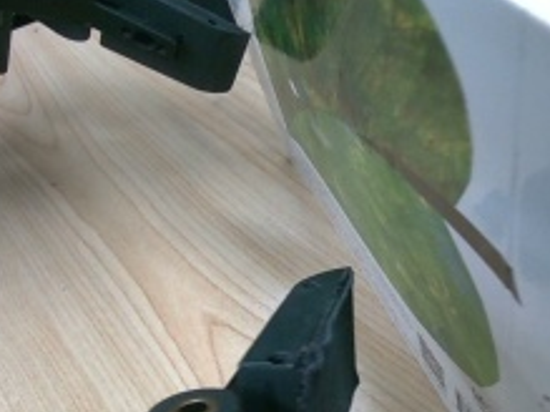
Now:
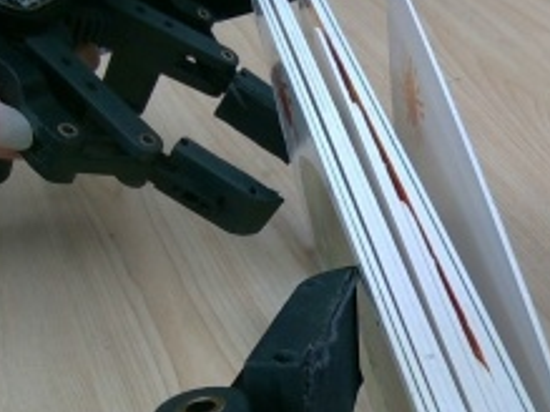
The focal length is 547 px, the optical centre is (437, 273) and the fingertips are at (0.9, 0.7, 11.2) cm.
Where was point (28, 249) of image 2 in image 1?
out of view
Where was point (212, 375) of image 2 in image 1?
[188, 292]
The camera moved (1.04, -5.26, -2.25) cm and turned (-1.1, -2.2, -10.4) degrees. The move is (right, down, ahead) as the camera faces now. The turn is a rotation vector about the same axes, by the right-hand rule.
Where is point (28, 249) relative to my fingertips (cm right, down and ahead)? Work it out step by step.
Match in image 1: out of view, so can't triangulate
Depth by eye ≈ 25.2 cm
Right of the camera ≈ -19.1 cm
Down from the camera ≈ -1.1 cm
Offset = (right, down, depth) - fingertips = (-19.1, -1.1, 25.2) - (0.9, 0.7, 11.2) = (-20.0, -1.8, 14.0) cm
Between the fingers? no
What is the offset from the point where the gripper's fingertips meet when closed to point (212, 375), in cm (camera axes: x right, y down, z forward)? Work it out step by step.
Match in image 1: (188, 292)
Lens distortion: small
With the camera's turn undone = (188, 292) rotated by (1.1, 2.2, 10.4) degrees = (214, 239)
Parallax in y = 239 - 375 = -136 px
Pixels from centre = 239 - 273 = -34 px
Depth = (focal length × move down - pixels from centre × move ahead) / parallax = (547 × (-5.26) - (-34) × (-2.25)) / (-136) = (-2877.22 - 76.5) / (-136) = -2953.72 / (-136) = 21.7 cm
Right of the camera = (x - centre x) × depth / focal length = (212 - 437) × 21.7 / 547 = -8.9 cm
Down from the camera = (y - centre y) × depth / focal length = (375 - 273) × 21.7 / 547 = 4.0 cm
Offset = (right, down, depth) - fingertips = (-8.9, 4.0, 21.7) - (0.9, 0.7, 11.2) = (-9.8, 3.3, 10.5) cm
Between the fingers? no
